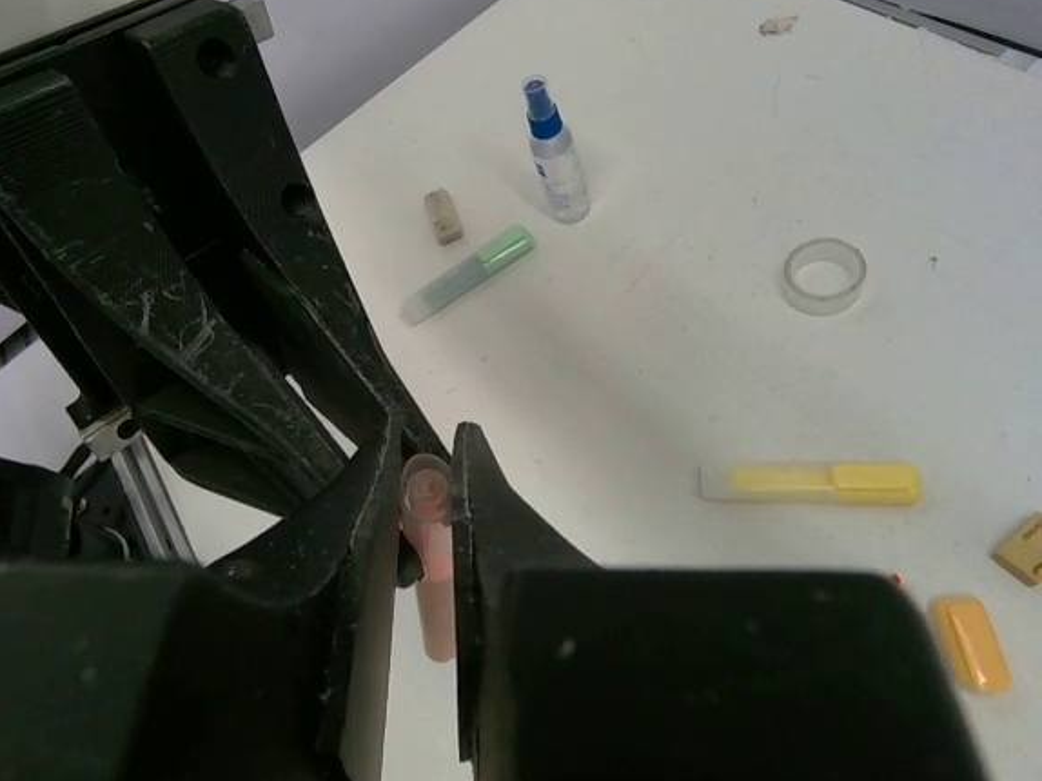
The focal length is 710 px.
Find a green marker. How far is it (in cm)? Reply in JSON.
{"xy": [511, 246], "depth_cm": 56.6}
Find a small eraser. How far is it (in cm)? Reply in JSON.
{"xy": [438, 204], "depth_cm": 61.9}
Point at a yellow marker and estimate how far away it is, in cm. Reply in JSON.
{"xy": [765, 482], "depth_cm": 42.2}
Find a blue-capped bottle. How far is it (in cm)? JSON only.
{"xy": [552, 142], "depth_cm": 50.6}
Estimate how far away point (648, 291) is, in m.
0.523
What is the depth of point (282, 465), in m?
0.161
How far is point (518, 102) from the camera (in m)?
0.664
